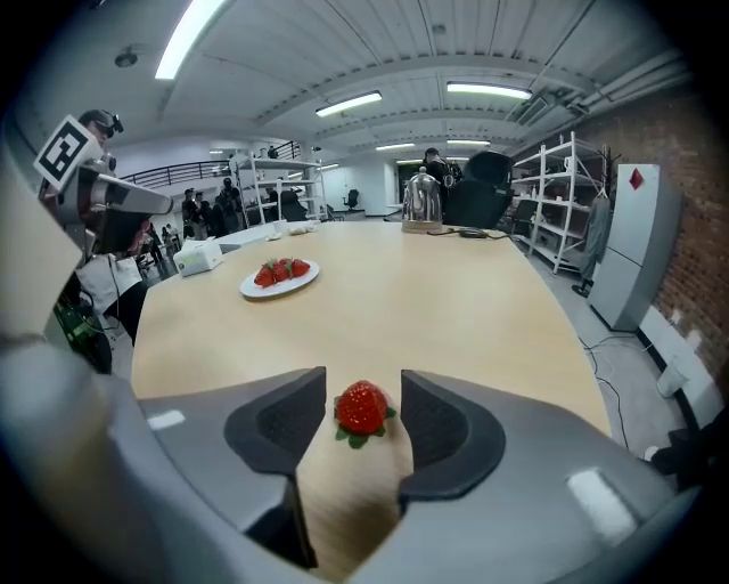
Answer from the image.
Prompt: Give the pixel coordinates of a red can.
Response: No red can visible.

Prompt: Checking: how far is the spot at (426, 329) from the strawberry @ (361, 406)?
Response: Approximately 11.2 centimetres.

